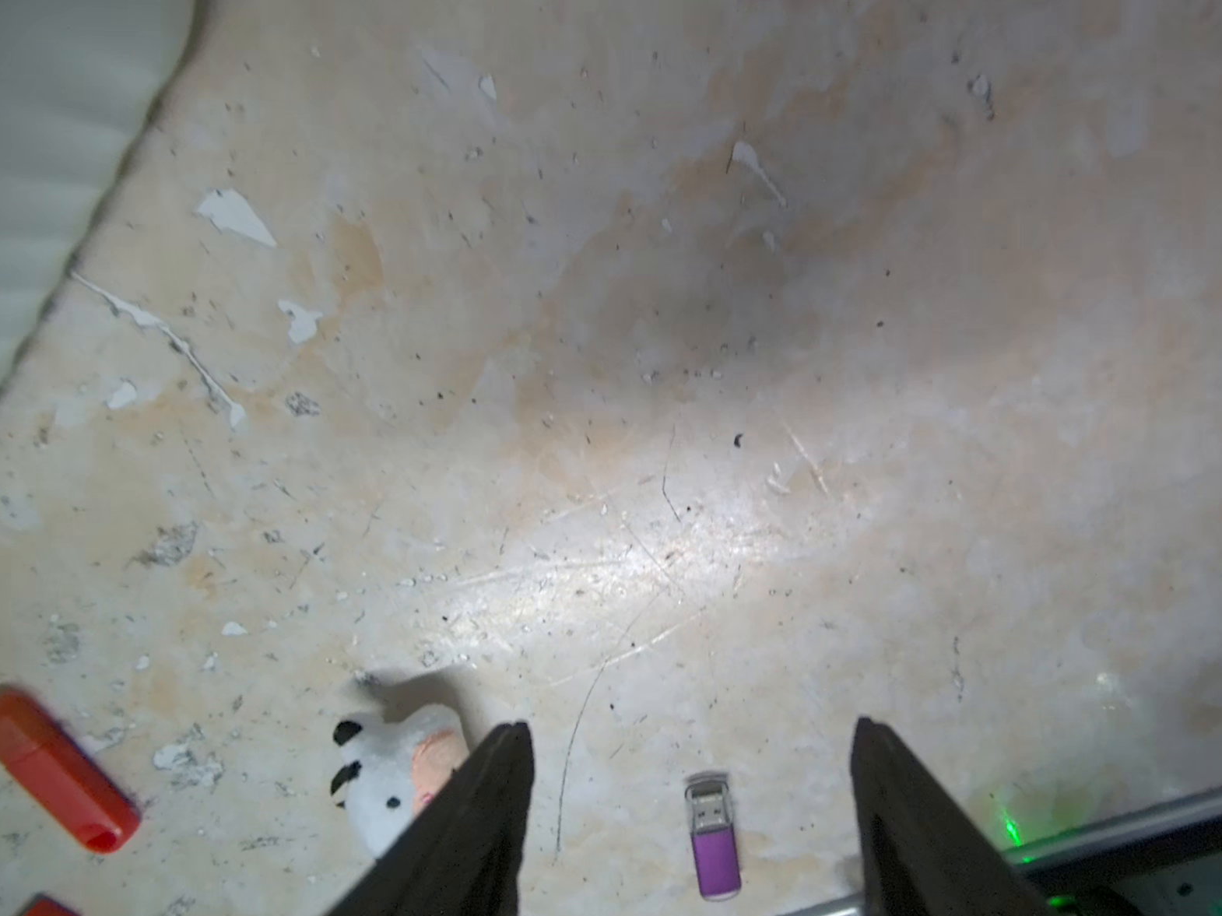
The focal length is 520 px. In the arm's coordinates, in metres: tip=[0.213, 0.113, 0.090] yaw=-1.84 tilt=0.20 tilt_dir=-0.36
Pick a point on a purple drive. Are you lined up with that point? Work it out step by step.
Purple drive: pixel (712, 840)
Where the gripper would land: (667, 550)
Offset right in the picture: about 0.018 m
Offset up in the picture: about -0.113 m
Picture right, in the arm's axes = (cos(yaw), sin(yaw)) = (cos(-1.84), sin(-1.84)) = (-0.266, -0.964)
Picture up, in the arm's axes = (-sin(yaw), cos(yaw)) = (0.964, -0.266)
Move = offset right * picture right + offset up * picture up = 0.018 * (-0.266, -0.964) + (-0.113) * (0.964, -0.266) = (-0.114, 0.013) m
Target = tip + move = (0.213, 0.113) + (-0.114, 0.013) = (0.099, 0.126) m
Length of the move = sqrt((-0.114)^2 + 0.013^2) = 0.115 m
Lined up (within 0.02 m)? 0.115 >= 0.02, so no
